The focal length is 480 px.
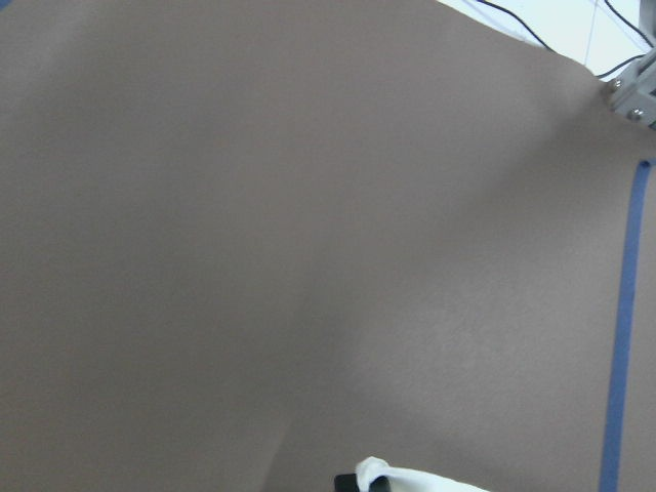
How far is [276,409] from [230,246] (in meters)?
0.080

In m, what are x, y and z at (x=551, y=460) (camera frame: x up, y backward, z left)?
(-0.101, -0.227, -0.107)

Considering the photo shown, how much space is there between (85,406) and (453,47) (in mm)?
310

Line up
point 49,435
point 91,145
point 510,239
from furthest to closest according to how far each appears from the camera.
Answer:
point 510,239 > point 91,145 > point 49,435

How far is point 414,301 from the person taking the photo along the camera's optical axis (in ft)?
0.805

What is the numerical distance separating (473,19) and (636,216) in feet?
0.588

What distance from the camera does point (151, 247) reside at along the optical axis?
226 millimetres

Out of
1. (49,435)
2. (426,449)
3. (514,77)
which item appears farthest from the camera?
(514,77)

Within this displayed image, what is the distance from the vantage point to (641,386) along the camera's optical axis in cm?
25.5

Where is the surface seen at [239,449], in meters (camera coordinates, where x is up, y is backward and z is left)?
(-0.084, -0.198, 0.037)

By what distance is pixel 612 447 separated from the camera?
237mm

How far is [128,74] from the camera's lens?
263 millimetres

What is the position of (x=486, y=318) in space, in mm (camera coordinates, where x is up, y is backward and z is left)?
(-37, -251, -83)

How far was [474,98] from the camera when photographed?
0.316 m

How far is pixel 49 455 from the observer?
0.182 meters

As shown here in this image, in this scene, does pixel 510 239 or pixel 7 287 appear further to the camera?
pixel 510 239

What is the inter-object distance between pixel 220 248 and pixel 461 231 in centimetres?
13.4

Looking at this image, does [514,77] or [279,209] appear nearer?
[279,209]

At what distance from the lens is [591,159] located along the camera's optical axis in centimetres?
31.8

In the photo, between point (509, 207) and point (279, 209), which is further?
point (509, 207)

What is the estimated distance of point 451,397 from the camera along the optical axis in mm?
229

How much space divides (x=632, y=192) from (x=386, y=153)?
0.560 ft

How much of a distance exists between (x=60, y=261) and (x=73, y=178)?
44mm
